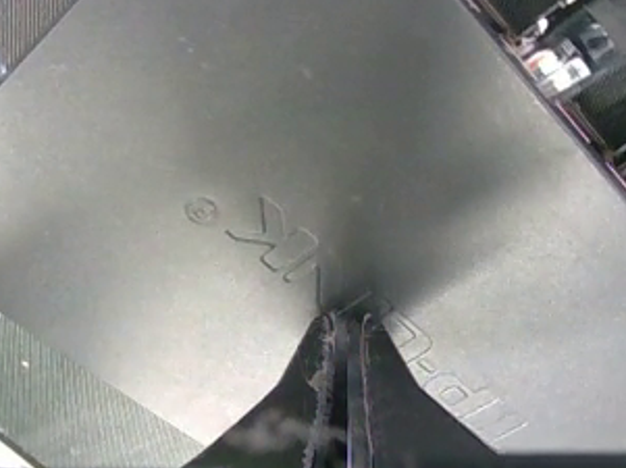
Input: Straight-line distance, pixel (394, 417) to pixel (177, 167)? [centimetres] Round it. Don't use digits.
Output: six centimetres
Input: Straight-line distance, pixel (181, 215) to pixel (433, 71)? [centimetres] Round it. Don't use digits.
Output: five centimetres
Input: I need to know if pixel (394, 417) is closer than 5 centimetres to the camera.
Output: no
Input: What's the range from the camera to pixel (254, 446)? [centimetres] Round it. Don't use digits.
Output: nine centimetres
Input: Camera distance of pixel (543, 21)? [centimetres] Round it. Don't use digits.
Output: thirteen centimetres
